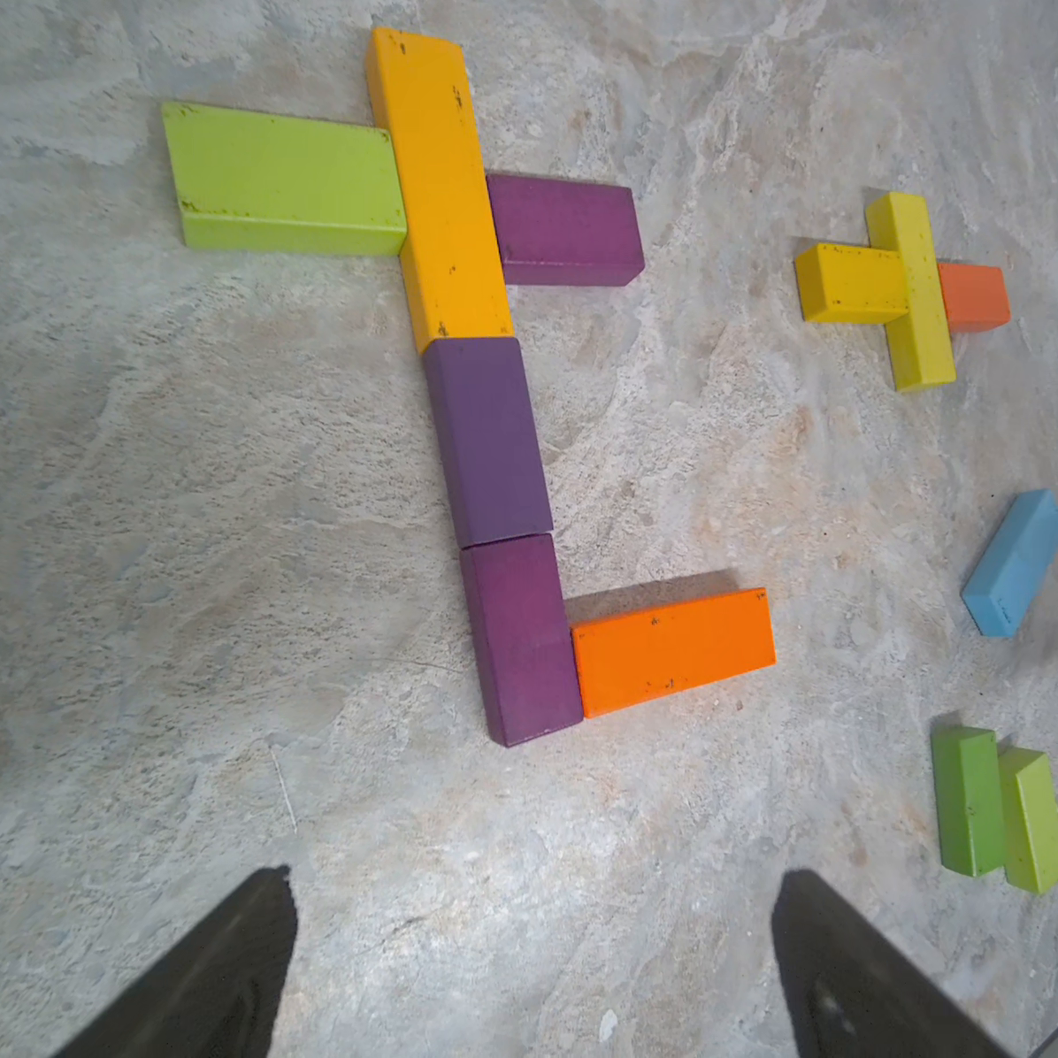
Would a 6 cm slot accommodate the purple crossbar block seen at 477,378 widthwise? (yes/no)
Yes.
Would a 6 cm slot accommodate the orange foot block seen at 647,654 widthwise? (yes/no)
Yes.
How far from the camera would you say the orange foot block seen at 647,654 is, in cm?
20.0 cm.
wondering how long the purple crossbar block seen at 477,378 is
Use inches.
2.3 in.
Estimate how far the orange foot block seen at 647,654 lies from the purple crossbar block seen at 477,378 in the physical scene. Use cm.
10.1 cm.
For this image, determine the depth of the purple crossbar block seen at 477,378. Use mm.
181 mm.
